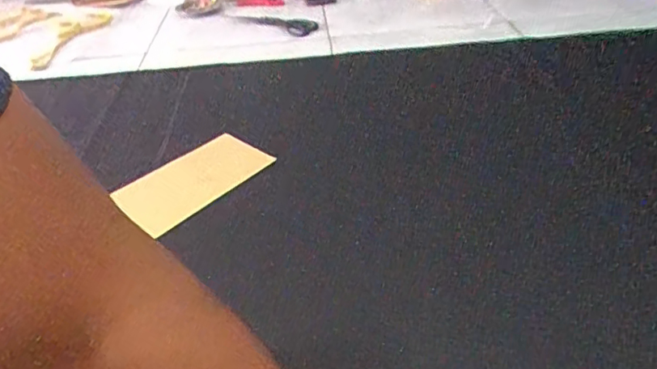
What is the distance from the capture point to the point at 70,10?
1.283 meters

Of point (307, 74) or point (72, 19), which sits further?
point (72, 19)

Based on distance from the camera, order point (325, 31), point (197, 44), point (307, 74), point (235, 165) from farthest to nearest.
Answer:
1. point (197, 44)
2. point (325, 31)
3. point (307, 74)
4. point (235, 165)

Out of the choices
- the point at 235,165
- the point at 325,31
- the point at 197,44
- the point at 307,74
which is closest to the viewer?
the point at 235,165

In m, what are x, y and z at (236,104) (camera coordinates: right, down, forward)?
(-0.176, -0.153, 0.992)

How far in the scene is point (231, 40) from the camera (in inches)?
48.27

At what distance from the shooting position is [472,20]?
1.022 m

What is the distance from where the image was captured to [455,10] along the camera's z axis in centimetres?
102.2

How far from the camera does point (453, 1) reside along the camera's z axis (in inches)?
38.95

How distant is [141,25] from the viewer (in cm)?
129.6

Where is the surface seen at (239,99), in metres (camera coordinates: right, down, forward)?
(-0.169, -0.163, 0.987)

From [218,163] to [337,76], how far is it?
266 millimetres

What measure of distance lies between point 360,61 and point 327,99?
93 mm

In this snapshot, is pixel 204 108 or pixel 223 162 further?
pixel 204 108

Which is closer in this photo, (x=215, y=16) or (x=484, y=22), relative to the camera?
(x=484, y=22)

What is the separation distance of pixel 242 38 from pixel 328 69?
1.187 ft

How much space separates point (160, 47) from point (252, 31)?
240 mm

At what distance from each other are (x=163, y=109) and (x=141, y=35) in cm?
35.3

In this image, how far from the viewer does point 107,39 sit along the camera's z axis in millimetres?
1335

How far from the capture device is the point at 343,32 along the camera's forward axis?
120.9 cm

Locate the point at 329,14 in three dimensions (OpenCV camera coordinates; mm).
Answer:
(3, -410, 1242)

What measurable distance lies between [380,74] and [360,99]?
5.5cm

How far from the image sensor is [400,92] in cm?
87.6
